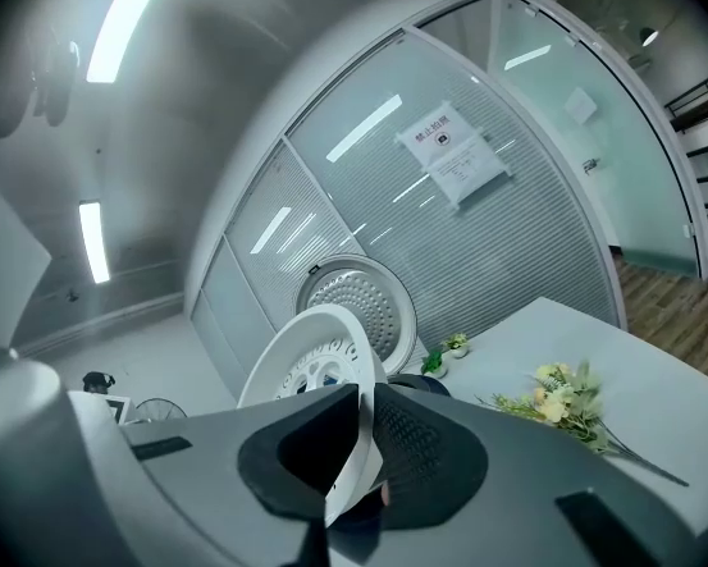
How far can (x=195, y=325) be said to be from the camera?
2740mm

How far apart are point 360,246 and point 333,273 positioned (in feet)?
2.415

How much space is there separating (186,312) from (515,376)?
4.120 m

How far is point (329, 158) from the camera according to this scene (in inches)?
41.58

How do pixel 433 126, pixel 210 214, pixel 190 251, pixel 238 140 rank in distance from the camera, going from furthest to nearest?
pixel 190 251, pixel 210 214, pixel 238 140, pixel 433 126

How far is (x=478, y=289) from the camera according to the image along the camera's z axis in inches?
33.55

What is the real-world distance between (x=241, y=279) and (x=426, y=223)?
167.2 centimetres

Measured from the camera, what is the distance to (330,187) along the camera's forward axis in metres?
1.094

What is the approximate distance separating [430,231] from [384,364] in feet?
2.493

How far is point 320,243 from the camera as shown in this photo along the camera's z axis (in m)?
1.206

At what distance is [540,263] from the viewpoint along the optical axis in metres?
0.686

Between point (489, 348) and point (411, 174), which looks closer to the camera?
point (489, 348)

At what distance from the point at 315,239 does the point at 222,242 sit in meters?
1.243

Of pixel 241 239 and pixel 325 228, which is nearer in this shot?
pixel 325 228

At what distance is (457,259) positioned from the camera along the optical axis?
34.31 inches

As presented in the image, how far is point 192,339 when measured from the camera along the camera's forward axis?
8.809 feet

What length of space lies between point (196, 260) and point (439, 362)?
286.8cm

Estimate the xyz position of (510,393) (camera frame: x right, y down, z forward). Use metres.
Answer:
(0.353, 0.250, 0.324)

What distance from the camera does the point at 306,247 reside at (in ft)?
4.145

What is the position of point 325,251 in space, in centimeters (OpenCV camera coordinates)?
(-17.7, -20.0, 120.0)

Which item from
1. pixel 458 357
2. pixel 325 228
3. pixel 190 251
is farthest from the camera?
pixel 190 251

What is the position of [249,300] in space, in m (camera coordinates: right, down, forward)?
(-0.999, 0.153, 1.725)

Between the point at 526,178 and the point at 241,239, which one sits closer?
the point at 526,178
